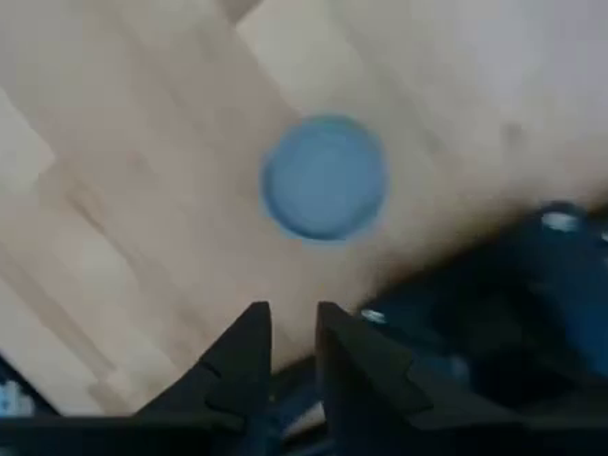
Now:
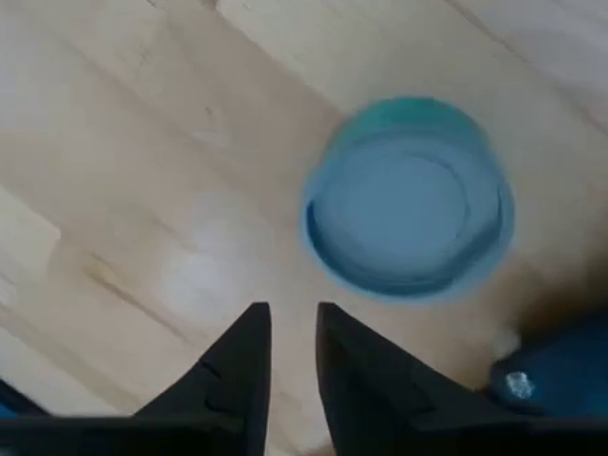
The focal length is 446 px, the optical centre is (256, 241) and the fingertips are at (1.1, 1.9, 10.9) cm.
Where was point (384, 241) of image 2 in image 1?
[309, 200]
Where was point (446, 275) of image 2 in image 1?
[341, 231]
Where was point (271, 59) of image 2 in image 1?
[262, 71]
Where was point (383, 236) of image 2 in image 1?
[308, 197]
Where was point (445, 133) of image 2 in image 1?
[358, 137]
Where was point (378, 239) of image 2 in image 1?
[305, 199]
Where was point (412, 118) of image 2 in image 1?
[340, 130]
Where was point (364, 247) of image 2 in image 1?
[294, 204]
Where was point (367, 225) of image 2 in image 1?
[300, 188]
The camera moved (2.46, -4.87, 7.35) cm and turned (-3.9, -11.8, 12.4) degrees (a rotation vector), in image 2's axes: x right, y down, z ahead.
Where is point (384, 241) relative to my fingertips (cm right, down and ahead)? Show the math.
Match in image 1: (309, 200)
Lens distortion: small
Without the rotation = (309, 200) rotated by (3.9, 11.8, -12.4) degrees = (392, 145)
Shift in y = 145 - 241 = -96 px
Pixels from centre = 145 - 241 = -96 px
Depth = (focal length * move down - pixels from centre * move ahead) / shift = (446 * (-4.87) - (-96) * 7.35) / (-96) = (-2172.02 - (-705.6)) / (-96) = -1466.42 / (-96) = 15.3 cm
Right of the camera = (x - centre x) * depth / focal length = (384 - 256) * 15.3 / 446 = 4.4 cm
Down from the camera = (y - centre y) * depth / focal length = (241 - 241) * 15.3 / 446 = 0.0 cm
From the fingertips = (right, down, depth) - fingertips = (4.4, 0.0, 15.3) - (1.1, 1.9, 10.9) = (3.3, -1.9, 4.4) cm
Is that point where the fingertips would close? no
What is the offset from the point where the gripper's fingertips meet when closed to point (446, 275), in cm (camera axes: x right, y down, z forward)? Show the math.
Match in image 1: (341, 231)
Lens distortion: small
Without the rotation = (341, 231) rotated by (3.9, 11.8, -12.4) degrees = (434, 169)
Shift in y = 169 - 275 = -106 px
Pixels from centre = 169 - 241 = -72 px
Depth = (focal length * move down - pixels from centre * move ahead) / shift = (446 * (-4.87) - (-72) * 7.35) / (-106) = (-2172.02 - (-529.2)) / (-106) = -1642.82 / (-106) = 15.5 cm
Right of the camera = (x - centre x) * depth / focal length = (446 - 256) * 15.5 / 446 = 6.6 cm
Down from the camera = (y - centre y) * depth / focal length = (275 - 241) * 15.5 / 446 = 1.2 cm
From the fingertips = (right, down, depth) - fingertips = (6.6, 1.2, 15.5) - (1.1, 1.9, 10.9) = (5.5, -0.7, 4.6) cm
Is that point where the fingertips would close? no
